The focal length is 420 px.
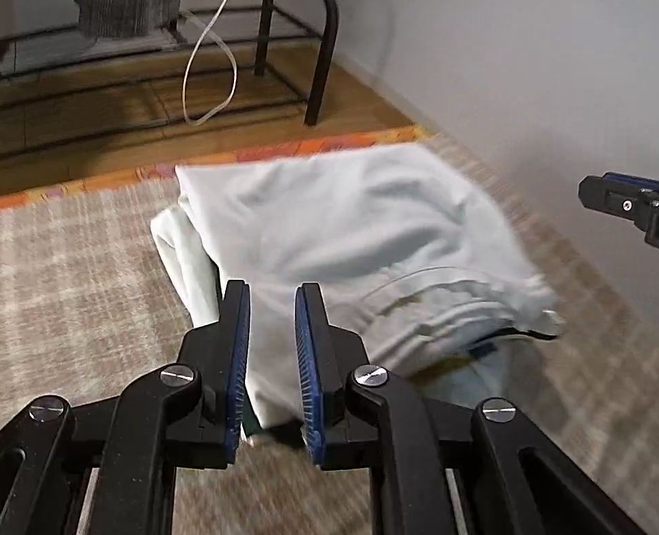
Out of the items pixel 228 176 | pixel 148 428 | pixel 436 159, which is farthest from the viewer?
pixel 436 159

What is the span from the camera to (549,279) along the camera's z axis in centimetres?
42.0

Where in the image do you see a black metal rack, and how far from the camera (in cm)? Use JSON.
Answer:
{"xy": [324, 55], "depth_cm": 95.2}

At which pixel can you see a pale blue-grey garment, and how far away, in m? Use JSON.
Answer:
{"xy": [355, 228], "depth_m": 0.286}

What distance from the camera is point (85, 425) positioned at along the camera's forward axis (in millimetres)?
69

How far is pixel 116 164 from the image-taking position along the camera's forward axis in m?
0.842

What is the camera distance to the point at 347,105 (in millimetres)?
1266

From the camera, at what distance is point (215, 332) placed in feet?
0.331

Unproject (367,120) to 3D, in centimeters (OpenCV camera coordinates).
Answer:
(12.5, -44.2, 122.7)

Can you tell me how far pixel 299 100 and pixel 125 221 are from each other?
92.5 cm

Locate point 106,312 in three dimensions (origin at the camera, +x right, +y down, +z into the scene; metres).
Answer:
(-0.161, 0.039, 0.278)

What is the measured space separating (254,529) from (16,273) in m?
0.263

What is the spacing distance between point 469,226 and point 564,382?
0.599 ft

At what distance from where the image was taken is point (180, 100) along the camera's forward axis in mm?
1050

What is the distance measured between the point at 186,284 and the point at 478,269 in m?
0.205

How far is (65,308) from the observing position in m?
0.268

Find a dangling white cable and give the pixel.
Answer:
(211, 24)

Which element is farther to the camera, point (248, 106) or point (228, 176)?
point (248, 106)

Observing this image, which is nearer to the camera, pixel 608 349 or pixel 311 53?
pixel 608 349

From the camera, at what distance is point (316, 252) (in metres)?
0.269
